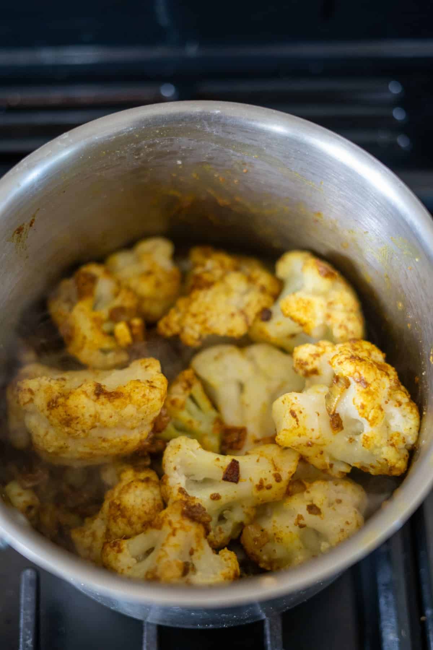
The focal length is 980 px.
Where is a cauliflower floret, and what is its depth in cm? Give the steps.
Location: (90, 410)
Endpoints: (13, 422), (163, 399)
Size in the image = √((163 − 13)² + (422 − 399)²) = 152 px
Physical size ≈ 5.7 cm
Distance from the camera = focal length × physical size / size in the image = 980 × 5.7 / 152 = 36.8 cm
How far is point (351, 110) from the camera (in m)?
0.480
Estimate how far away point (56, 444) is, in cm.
36.7
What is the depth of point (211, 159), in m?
0.390
